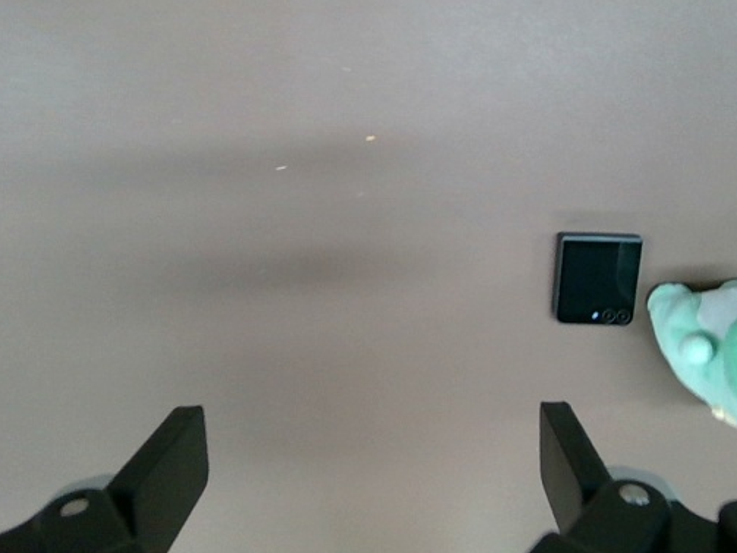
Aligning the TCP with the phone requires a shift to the right.
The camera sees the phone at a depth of 50.4cm.
